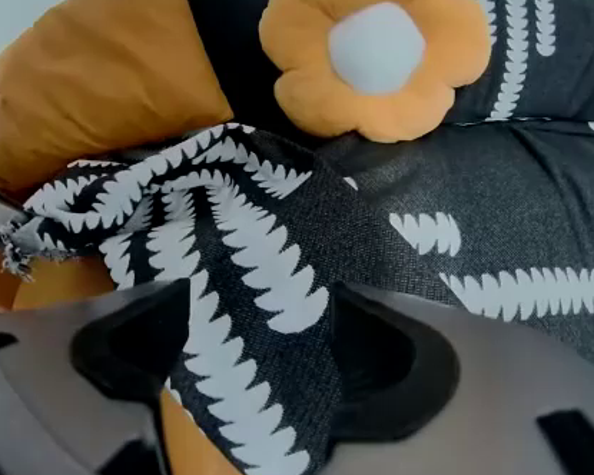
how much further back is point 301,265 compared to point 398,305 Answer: about 8.9 cm
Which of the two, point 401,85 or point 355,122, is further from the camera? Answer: point 355,122
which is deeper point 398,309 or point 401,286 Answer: point 401,286
